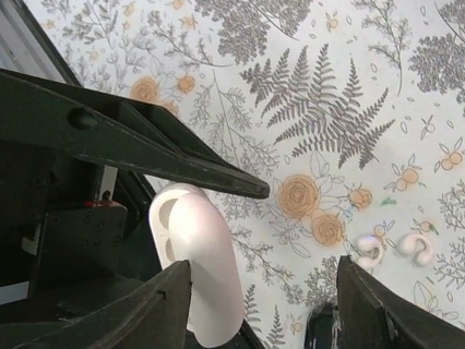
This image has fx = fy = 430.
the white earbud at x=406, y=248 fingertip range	0.222 metres
